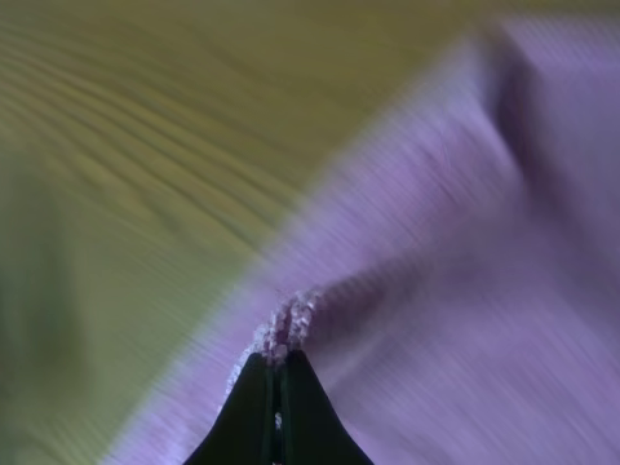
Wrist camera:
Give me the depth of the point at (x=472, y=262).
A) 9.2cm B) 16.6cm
B) 16.6cm
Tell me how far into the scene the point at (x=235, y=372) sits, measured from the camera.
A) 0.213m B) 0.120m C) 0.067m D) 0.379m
A) 0.213m
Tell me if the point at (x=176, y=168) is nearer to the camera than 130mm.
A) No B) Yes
A) No
